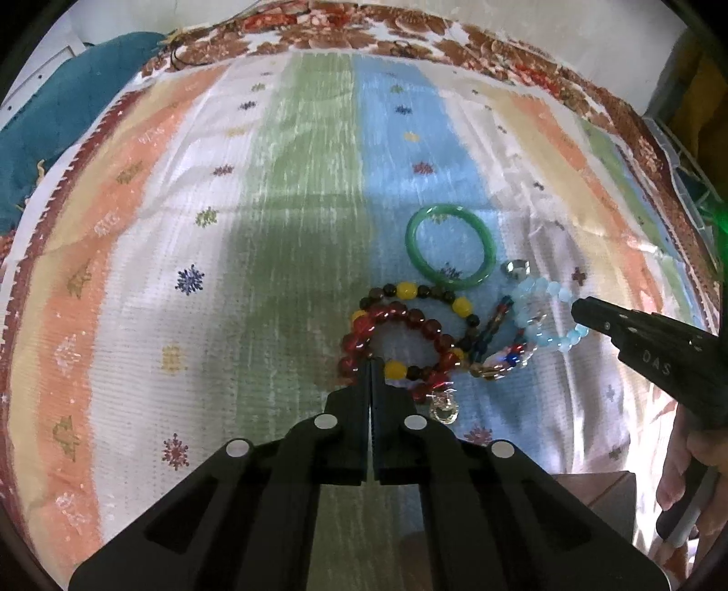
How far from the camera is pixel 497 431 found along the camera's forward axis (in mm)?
156

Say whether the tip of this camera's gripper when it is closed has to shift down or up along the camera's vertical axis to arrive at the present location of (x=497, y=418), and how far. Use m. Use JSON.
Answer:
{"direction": "down", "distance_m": 0.043}

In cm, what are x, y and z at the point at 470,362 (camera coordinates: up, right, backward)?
(-4.1, 6.7, -17.4)

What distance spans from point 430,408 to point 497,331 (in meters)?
0.075

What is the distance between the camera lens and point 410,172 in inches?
9.32

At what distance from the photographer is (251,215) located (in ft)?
0.648

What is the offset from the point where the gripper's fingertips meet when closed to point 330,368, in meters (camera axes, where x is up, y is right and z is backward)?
(-0.005, -0.023, -0.031)

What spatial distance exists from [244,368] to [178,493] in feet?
0.372

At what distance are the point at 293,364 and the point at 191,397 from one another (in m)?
0.068

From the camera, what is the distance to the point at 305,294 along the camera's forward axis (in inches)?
7.06

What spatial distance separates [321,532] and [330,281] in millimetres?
159

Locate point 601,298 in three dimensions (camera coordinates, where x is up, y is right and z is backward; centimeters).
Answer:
(0.2, 23.2, -20.9)

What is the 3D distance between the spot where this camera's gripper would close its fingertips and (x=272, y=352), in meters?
0.064

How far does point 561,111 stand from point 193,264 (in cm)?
73.7

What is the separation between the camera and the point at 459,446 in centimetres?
6.2

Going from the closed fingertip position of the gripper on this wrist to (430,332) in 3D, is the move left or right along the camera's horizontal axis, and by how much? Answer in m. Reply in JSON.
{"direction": "right", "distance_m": 0.040}

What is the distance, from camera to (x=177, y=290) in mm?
162

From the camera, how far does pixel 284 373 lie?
0.505 feet

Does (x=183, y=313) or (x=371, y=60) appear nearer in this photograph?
(x=183, y=313)

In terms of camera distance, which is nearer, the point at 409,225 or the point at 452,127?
the point at 409,225

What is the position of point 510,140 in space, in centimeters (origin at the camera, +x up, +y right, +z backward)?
(21.4, 18.8, -29.4)

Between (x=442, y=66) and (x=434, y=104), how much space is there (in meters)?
0.229

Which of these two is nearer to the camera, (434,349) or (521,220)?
(434,349)

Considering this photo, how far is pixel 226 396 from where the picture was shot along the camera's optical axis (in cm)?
14.0

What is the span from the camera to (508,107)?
0.351 metres

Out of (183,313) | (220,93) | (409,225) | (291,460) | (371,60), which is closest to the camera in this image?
(291,460)

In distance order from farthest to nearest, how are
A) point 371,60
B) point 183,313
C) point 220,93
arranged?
1. point 371,60
2. point 220,93
3. point 183,313
